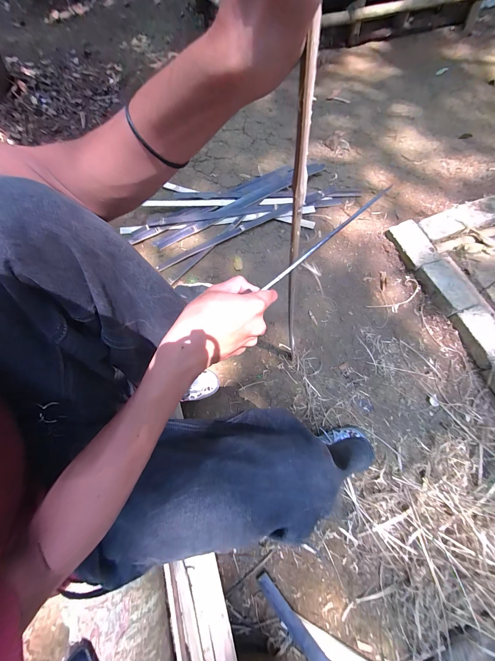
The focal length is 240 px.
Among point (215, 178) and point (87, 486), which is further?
point (215, 178)

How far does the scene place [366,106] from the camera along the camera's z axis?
1.515 m

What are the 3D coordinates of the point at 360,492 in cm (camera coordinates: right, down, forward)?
(33.2, 47.8, 71.3)

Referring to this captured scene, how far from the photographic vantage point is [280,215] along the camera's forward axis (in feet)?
3.593

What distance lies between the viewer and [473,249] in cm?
98.0

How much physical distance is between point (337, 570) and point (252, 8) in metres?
0.986

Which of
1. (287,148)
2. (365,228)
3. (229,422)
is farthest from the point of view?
(287,148)

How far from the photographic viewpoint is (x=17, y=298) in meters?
0.197

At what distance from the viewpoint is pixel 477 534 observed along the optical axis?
63.8 centimetres

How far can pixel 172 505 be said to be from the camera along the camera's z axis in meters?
0.305

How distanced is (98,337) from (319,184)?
49.50 inches

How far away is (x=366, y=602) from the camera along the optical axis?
629 millimetres

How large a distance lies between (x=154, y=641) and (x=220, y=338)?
23.94 inches

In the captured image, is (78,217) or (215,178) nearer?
(78,217)

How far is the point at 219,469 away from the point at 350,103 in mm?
2142

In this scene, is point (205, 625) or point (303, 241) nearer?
point (205, 625)

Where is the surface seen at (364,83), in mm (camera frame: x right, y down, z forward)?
(775, -1633, 1602)

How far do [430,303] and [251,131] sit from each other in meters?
1.360

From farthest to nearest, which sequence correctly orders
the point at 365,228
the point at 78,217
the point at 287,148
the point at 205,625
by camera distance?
the point at 287,148
the point at 365,228
the point at 205,625
the point at 78,217

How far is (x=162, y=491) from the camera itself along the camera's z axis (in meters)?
0.322

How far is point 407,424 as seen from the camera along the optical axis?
796 mm

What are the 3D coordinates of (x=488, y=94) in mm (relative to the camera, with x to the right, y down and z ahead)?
(1467, -1438, 1472)

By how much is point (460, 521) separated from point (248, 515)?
2.424 ft
